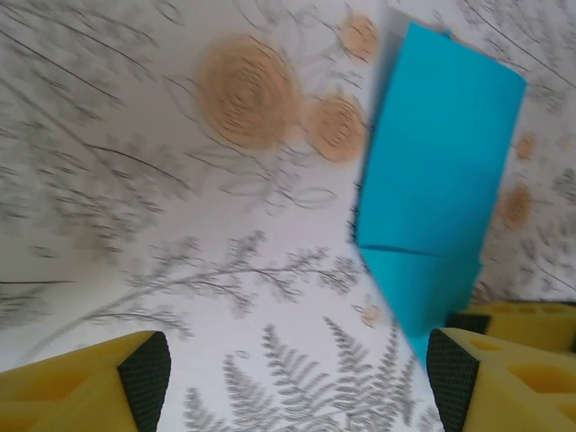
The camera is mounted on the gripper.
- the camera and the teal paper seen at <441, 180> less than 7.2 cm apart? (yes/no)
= no
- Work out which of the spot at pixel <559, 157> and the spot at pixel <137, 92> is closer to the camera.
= spot at pixel <137, 92>
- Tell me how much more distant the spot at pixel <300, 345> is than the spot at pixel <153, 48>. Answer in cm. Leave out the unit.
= 4.4
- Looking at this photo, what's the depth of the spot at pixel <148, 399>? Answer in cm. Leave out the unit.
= 8.2
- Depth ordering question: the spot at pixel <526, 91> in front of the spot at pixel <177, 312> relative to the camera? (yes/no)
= no
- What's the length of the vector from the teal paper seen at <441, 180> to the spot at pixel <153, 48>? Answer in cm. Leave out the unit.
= 14.4
